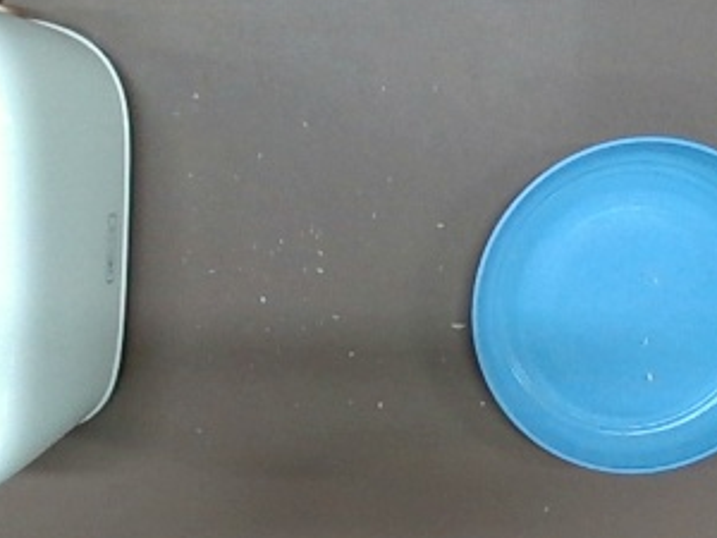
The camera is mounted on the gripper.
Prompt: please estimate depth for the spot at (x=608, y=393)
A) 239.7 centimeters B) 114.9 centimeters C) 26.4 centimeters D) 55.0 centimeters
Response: D

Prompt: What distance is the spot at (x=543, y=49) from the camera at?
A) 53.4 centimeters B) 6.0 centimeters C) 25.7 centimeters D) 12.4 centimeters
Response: A

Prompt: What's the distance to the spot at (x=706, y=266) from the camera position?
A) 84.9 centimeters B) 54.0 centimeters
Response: B

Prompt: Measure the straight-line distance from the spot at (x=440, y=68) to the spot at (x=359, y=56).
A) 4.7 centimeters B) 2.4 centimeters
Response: A

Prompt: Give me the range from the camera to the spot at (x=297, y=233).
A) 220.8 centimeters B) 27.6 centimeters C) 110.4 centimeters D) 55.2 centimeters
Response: D

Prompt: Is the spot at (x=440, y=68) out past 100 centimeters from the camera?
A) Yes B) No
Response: B

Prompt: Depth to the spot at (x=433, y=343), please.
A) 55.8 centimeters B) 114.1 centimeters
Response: A

